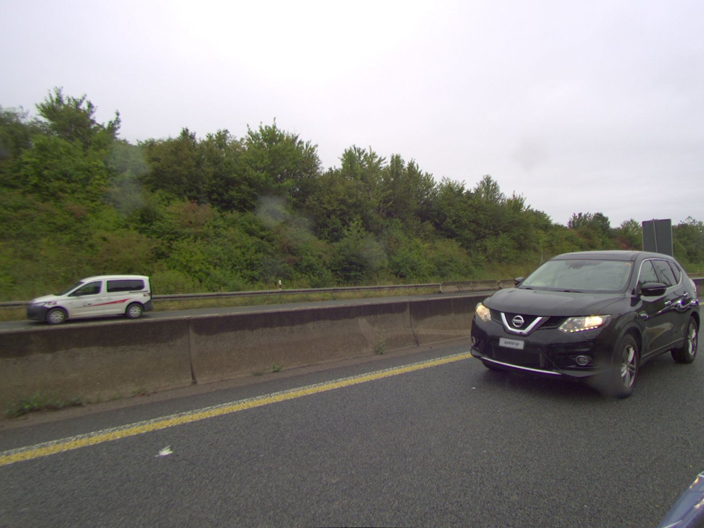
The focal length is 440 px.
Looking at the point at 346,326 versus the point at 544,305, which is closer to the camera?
the point at 544,305

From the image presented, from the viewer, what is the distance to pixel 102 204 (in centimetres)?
2932

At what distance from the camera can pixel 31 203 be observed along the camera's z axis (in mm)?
27551

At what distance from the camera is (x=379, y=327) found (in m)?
7.48

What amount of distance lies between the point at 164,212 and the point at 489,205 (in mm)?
37769

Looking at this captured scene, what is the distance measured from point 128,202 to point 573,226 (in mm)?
74439

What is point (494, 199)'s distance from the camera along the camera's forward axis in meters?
56.5

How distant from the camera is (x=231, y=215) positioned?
31.4 meters

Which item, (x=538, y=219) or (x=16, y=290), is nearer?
(x=16, y=290)

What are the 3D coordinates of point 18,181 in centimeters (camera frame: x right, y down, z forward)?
(-2102, -505, 2801)

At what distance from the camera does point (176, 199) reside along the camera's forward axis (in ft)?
102

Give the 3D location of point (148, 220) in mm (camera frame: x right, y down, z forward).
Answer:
(-13425, -2740, 29068)

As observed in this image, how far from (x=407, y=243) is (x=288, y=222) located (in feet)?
42.9

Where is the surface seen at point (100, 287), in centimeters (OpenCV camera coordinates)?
(-1025, 91, 1806)

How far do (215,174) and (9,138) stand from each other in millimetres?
12468

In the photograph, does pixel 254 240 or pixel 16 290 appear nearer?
pixel 16 290

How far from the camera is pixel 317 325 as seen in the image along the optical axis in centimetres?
672

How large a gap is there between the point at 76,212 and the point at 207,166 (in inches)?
359

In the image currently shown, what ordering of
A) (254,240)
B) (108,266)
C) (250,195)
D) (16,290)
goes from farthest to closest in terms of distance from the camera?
(250,195) > (254,240) > (108,266) > (16,290)

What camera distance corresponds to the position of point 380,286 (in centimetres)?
3178

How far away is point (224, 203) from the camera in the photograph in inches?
1304

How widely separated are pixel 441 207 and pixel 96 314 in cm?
3963

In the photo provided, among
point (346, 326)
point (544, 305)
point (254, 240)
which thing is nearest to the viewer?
point (544, 305)
